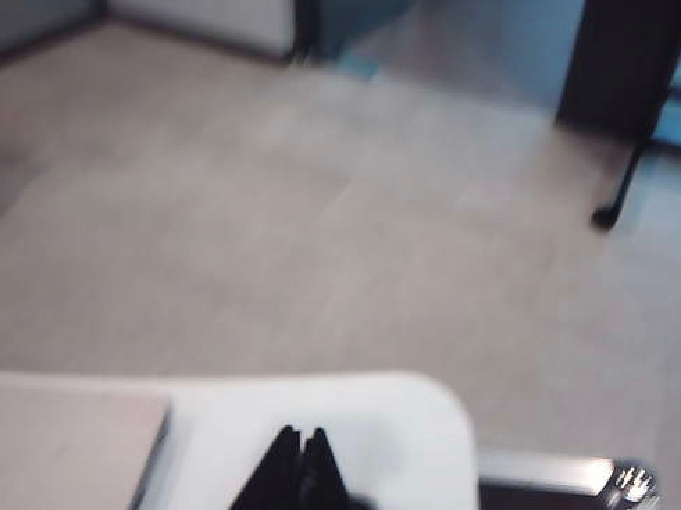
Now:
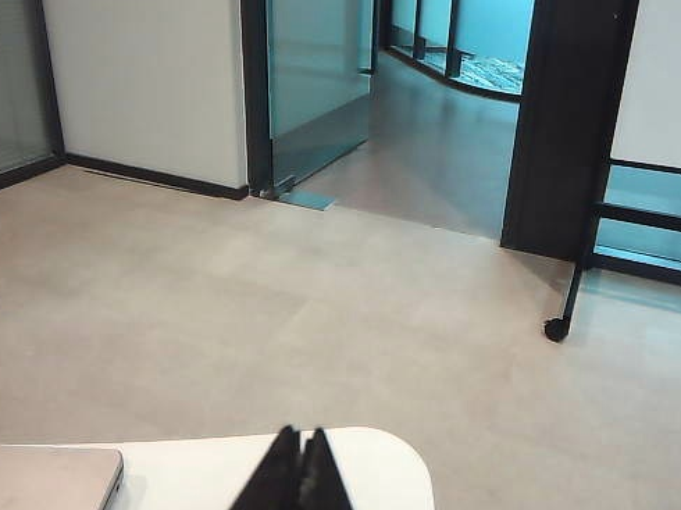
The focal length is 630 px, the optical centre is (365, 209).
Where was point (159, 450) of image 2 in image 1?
[203, 393]
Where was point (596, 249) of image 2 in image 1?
[657, 132]
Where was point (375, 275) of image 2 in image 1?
[421, 153]
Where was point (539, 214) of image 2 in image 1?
[599, 93]
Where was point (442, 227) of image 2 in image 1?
[494, 102]
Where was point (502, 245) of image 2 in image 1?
[557, 123]
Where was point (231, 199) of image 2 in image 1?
[275, 63]
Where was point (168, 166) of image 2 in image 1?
[212, 28]
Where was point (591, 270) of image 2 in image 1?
[648, 154]
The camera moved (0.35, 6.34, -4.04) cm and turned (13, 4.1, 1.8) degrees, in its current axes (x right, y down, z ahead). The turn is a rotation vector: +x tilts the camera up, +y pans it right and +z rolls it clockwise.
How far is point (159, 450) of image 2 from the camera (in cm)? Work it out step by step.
In image 1: (203, 393)
Lens distortion: small
With the camera's turn undone = (203, 393) rotated by (-13, -4.1, -1.8) degrees = (143, 575)
Shift in y = 575 - 450 = 125 px
Pixels from centre = 575 - 209 = 366 px
Depth = (focal length × move down - pixels from centre × move ahead) / shift = (630 × 6.34 - 366 × (-4.04)) / 125 = (3994.2 - (-1478.64)) / 125 = 5472.84 / 125 = 43.8 cm
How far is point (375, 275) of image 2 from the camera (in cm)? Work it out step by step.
In image 1: (421, 153)
Lens distortion: small
With the camera's turn undone = (421, 153) rotated by (-13, -4.1, -1.8) degrees = (376, 296)
Shift in y = 296 - 275 = 21 px
Pixels from centre = 296 - 209 = 87 px
Depth = (focal length × move down - pixels from centre × move ahead) / shift = (630 × 6.34 - 87 × (-4.04)) / 21 = (3994.2 - (-351.48)) / 21 = 4345.68 / 21 = 206.9 cm
